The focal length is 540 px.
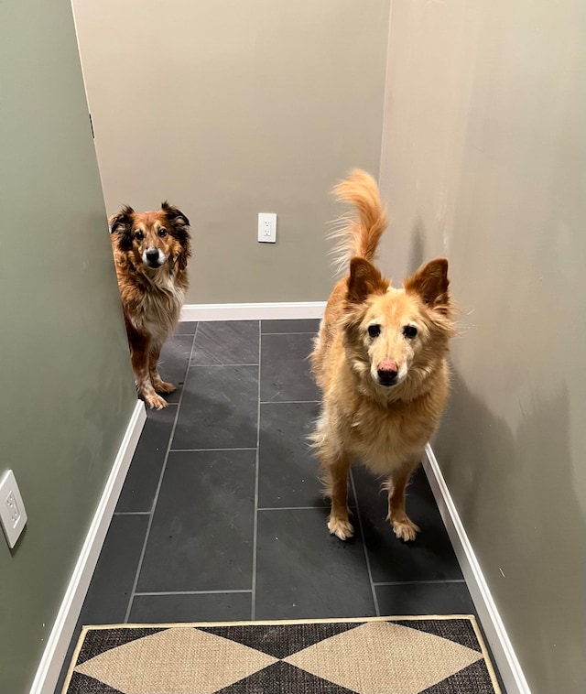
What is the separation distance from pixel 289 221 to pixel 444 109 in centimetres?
120

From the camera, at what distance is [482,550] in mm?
1457

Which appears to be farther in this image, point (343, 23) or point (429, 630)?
point (343, 23)

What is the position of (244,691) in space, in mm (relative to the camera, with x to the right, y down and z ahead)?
(-117, 826, 1289)

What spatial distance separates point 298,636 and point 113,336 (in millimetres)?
1117

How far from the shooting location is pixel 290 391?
2.38m

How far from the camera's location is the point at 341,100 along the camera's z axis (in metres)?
2.49

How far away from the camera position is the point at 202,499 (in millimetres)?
1828

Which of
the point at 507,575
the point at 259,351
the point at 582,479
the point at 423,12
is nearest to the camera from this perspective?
the point at 582,479

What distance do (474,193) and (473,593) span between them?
109 cm

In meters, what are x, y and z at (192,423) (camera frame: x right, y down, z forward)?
(-0.41, 0.31, 2.19)

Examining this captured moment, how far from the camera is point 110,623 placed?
4.72 ft

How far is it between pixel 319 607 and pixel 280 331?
1593 millimetres

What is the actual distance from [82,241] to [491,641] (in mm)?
1548

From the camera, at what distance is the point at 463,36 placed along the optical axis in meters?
1.47

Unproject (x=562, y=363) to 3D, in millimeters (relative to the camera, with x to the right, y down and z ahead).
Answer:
(509, 32, 1016)

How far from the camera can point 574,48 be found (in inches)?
37.4

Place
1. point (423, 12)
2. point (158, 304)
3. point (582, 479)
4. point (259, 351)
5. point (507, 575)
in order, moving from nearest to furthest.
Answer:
point (582, 479), point (507, 575), point (423, 12), point (158, 304), point (259, 351)

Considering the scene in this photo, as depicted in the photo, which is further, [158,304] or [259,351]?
[259,351]

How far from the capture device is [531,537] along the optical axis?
1176mm

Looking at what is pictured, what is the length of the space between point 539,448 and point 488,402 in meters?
0.27

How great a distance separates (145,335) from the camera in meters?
2.24

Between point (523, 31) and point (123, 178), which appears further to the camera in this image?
point (123, 178)
